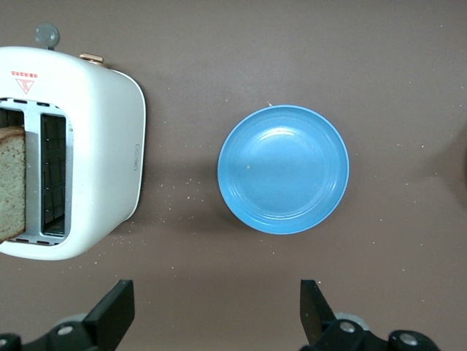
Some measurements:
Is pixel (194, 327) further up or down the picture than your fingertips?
down
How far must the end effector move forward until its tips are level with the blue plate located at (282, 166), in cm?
28.6
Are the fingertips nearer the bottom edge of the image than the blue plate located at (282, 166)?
yes
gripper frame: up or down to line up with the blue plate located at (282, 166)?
up
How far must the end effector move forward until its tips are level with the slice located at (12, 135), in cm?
11.2
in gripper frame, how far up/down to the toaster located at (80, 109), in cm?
up by 12.0
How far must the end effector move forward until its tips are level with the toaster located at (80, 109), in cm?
12.2
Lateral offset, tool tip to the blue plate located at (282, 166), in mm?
right by 83
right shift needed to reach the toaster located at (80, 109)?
no
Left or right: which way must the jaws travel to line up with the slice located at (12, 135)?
left
